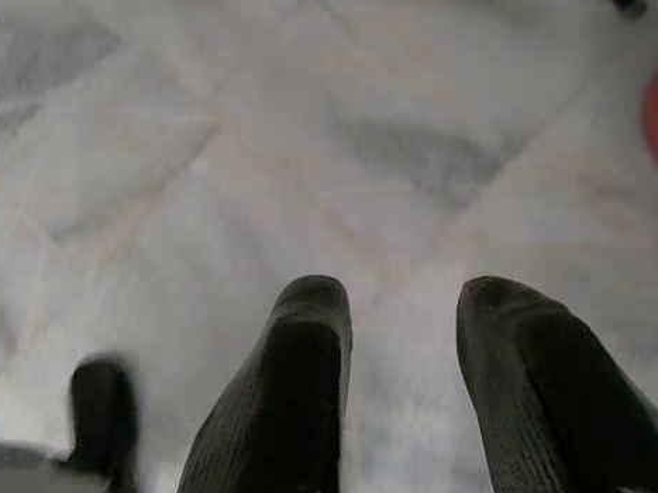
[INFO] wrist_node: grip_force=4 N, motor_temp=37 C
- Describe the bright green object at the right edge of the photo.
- The object at the right edge is red, not green, and only a rounded part of it is in view.
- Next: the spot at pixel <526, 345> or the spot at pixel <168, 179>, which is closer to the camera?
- the spot at pixel <526, 345>
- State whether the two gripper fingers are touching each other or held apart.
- The two gripper fingers are held apart, with a gap between them.
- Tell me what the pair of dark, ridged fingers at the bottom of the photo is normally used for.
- They are normally used for gripping and holding objects.
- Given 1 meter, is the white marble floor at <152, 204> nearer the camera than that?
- yes
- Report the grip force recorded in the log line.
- The recorded grip force is 4 N.
